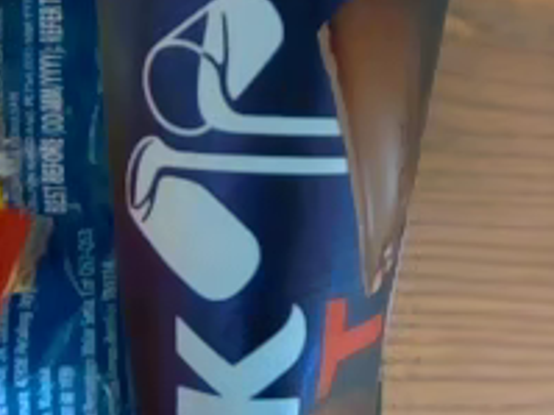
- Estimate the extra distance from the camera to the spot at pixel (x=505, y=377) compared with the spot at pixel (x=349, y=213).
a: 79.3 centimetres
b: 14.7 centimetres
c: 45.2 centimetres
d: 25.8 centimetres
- b
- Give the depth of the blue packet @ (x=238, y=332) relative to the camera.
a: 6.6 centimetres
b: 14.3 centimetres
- a
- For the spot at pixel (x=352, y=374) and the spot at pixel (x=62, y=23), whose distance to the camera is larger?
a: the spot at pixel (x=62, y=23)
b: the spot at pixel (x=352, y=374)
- a
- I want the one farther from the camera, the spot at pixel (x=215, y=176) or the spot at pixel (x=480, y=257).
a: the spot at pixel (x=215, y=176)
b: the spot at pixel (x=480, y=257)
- b
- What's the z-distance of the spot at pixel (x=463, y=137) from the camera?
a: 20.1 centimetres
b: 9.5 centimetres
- a
